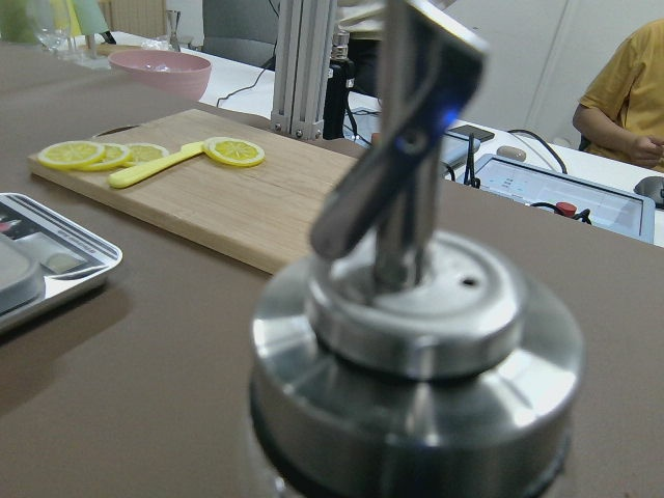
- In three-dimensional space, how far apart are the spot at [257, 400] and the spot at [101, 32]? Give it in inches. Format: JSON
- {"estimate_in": 53.5}
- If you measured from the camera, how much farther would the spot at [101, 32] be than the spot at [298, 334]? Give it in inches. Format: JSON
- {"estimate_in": 42.6}
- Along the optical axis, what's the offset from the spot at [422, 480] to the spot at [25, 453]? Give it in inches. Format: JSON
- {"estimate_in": 4.2}
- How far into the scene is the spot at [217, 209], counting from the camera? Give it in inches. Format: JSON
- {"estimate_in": 16.4}
